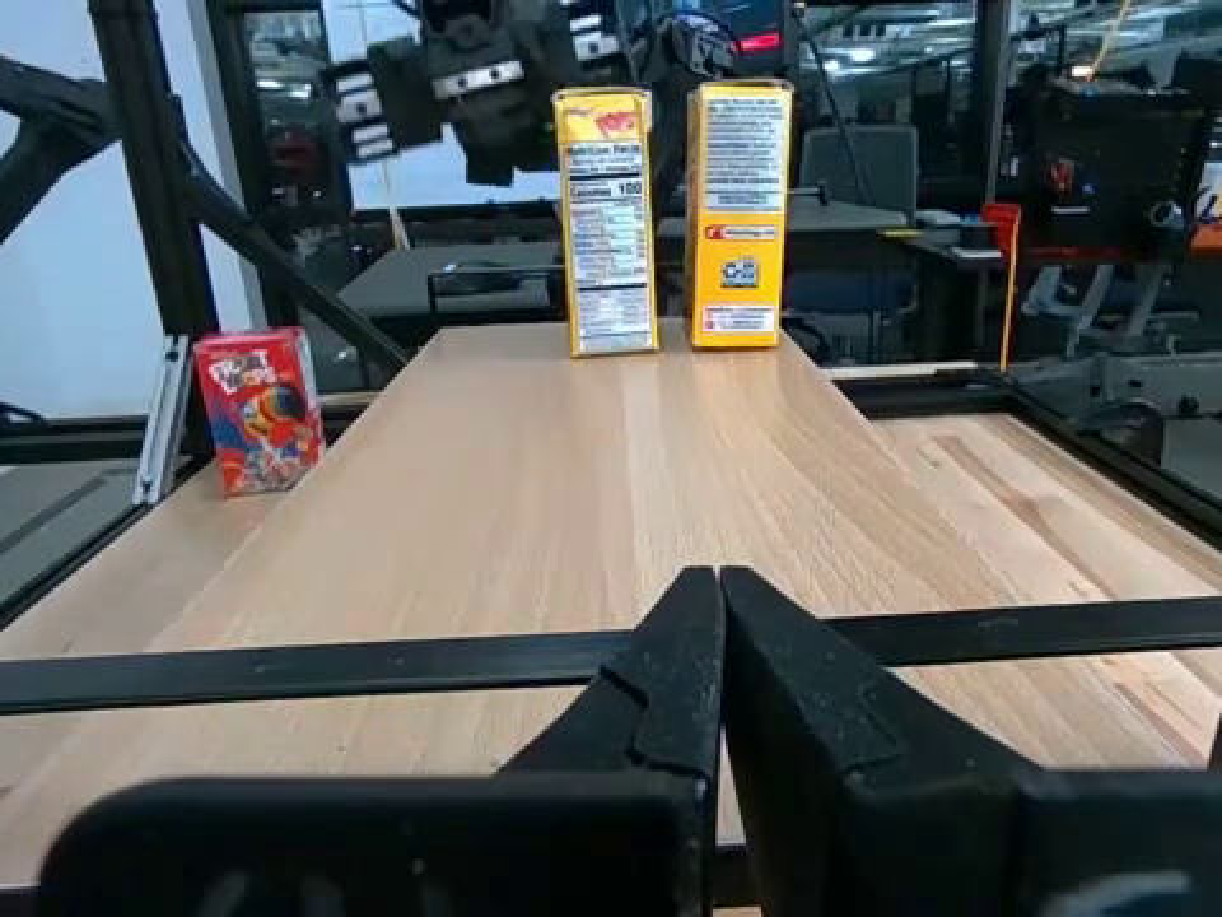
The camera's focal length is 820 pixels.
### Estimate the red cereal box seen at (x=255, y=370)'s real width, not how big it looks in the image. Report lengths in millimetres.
About 79 millimetres.

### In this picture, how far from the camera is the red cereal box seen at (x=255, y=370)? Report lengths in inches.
About 24.5 inches.

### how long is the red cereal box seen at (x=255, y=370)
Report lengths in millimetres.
About 121 millimetres.

